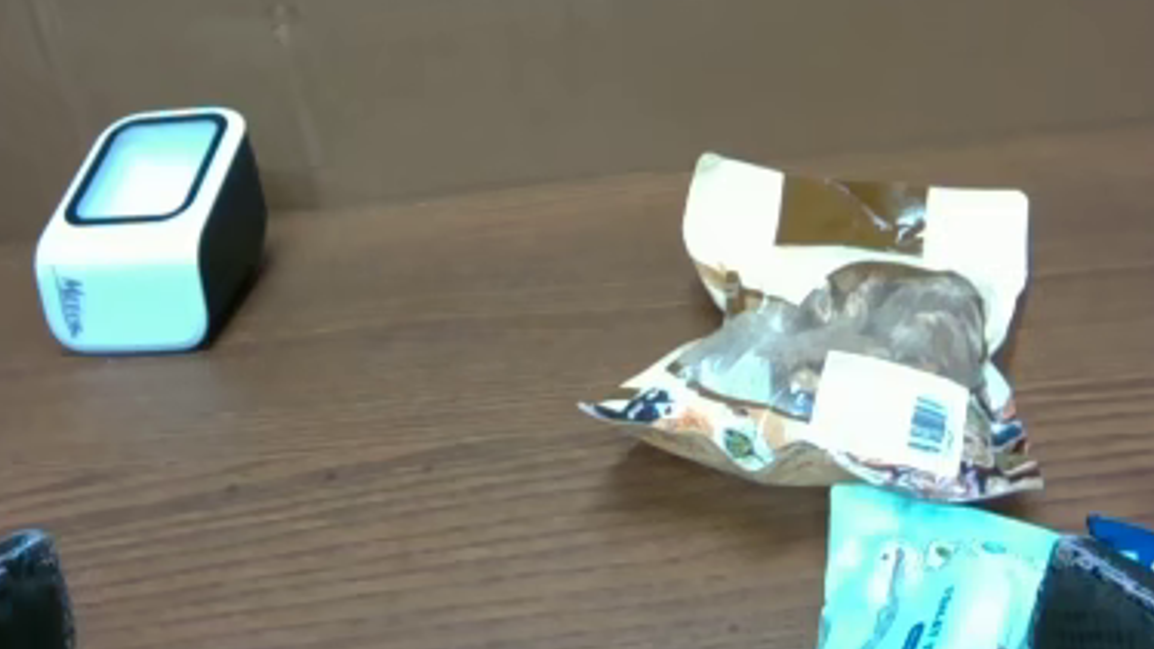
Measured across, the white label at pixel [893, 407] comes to 48 millimeters.
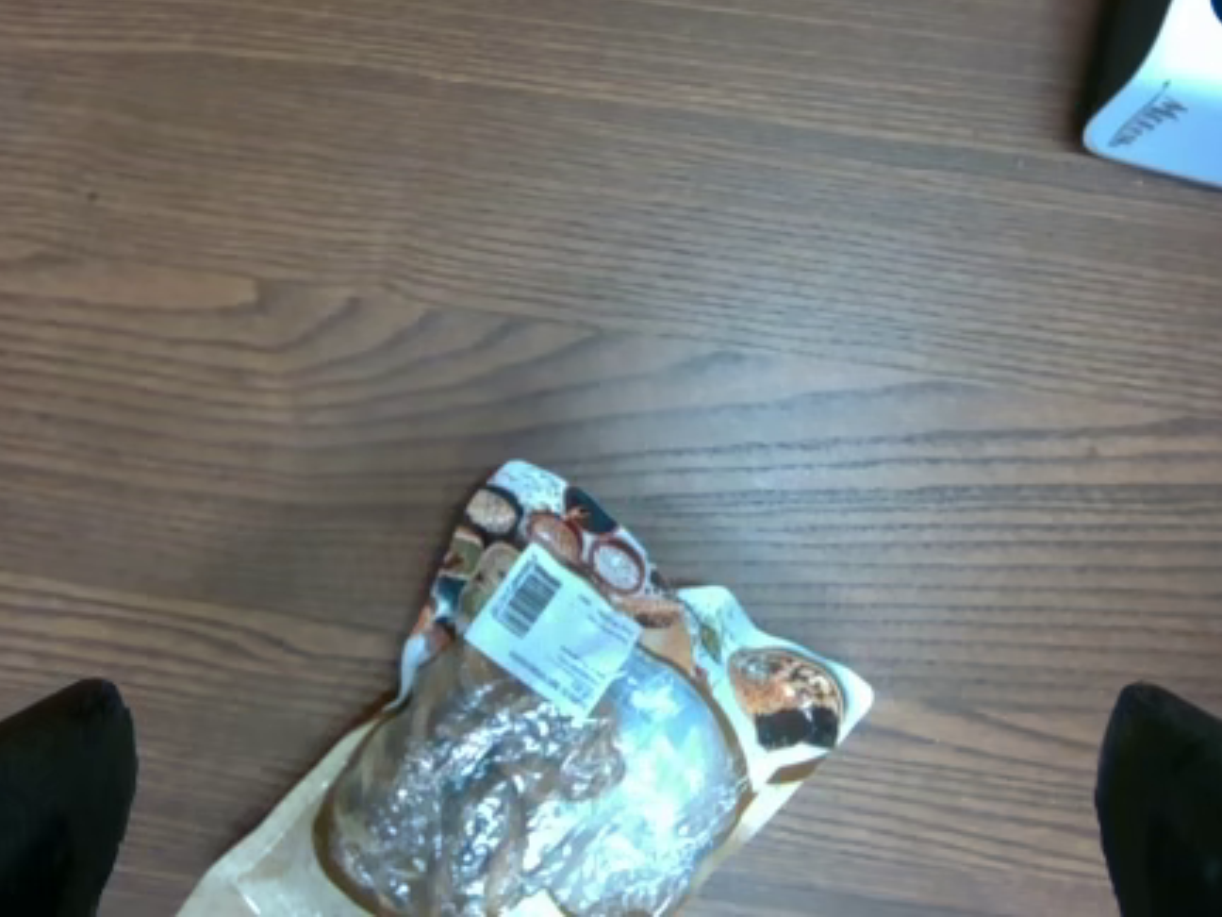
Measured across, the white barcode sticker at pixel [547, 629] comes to 48 millimeters.
